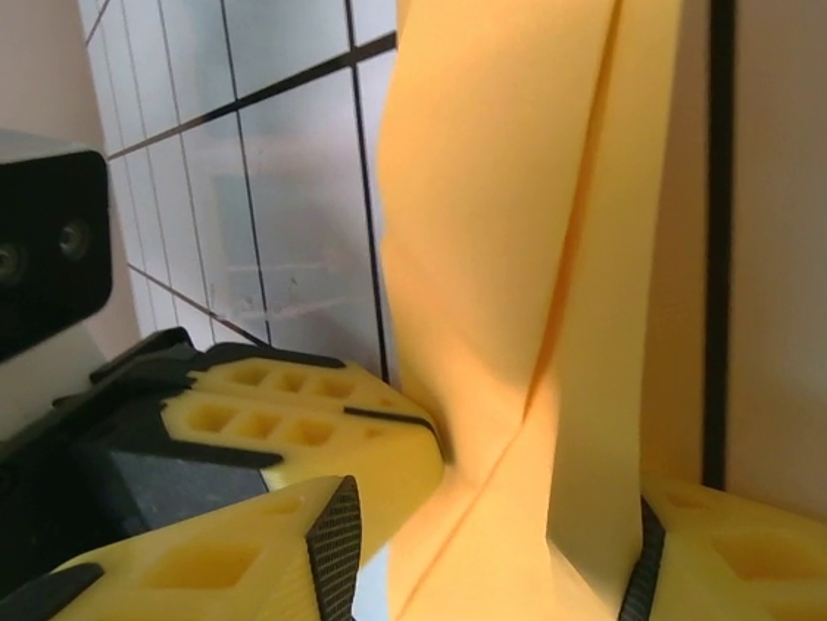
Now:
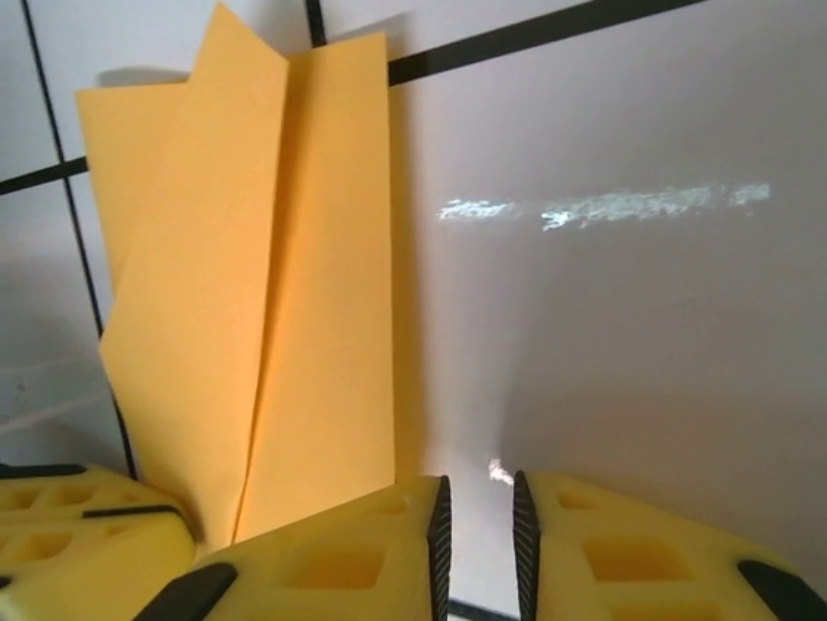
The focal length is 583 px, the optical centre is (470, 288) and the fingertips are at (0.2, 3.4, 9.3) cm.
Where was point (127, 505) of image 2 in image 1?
[384, 409]
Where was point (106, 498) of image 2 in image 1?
[364, 398]
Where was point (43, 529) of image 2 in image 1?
[309, 416]
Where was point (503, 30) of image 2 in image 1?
out of view
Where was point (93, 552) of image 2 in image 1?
[353, 449]
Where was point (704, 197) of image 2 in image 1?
out of view
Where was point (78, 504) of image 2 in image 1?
[339, 398]
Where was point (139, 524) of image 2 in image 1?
[394, 432]
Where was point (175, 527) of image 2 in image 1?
[428, 443]
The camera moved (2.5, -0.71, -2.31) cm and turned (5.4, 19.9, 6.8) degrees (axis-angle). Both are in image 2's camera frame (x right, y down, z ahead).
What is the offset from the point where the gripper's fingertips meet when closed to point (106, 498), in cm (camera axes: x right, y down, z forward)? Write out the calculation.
Same point in image 1: (364, 398)
Lens distortion: small, but the shift is too small to rely on once the turn is undone
Depth: about 15.1 cm
Right of the camera = (x - centre x) * depth / focal length = (106 - 470) * 15.1 / 583 = -9.4 cm
Down from the camera = (y - centre y) * depth / focal length = (498 - 288) * 15.1 / 583 = 5.4 cm
From the fingertips = (right, down, depth) - fingertips = (-9.4, 5.4, 15.1) - (0.2, 3.4, 9.3) = (-9.6, 2.0, 5.8) cm
Between the fingers? no
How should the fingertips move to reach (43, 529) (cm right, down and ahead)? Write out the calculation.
Same point in image 1: (309, 416)
Lens distortion: too large to triangulate
Depth: about 13.8 cm
Right of the camera = (x - centre x) * depth / focal length = (43 - 470) * 13.8 / 583 = -10.1 cm
Down from the camera = (y - centre y) * depth / focal length = (529 - 288) * 13.8 / 583 = 5.7 cm
From the fingertips = (right, down, depth) - fingertips = (-10.1, 5.7, 13.8) - (0.2, 3.4, 9.3) = (-10.3, 2.3, 4.5) cm
Between the fingers? no
